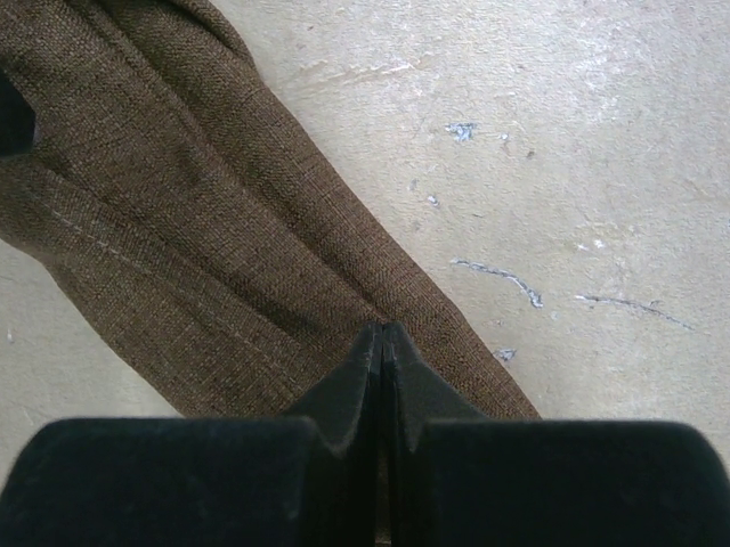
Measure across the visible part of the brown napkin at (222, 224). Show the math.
Actual size ~ 8.5 cm
Endpoints: (94, 326), (317, 149)
Size in pixels = sqrt((317 - 94)**2 + (326 - 149)**2) = 285 px
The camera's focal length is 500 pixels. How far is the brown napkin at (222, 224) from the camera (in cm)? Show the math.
Distance = focal length * actual size / size in pixels = 500 * 8.5 / 285 = 14.9 cm
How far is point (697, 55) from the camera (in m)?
0.142
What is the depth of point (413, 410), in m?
0.081
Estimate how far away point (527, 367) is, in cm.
15.5
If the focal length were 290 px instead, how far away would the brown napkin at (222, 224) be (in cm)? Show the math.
Distance = focal length * actual size / size in pixels = 290 * 8.5 / 285 = 8.6 cm
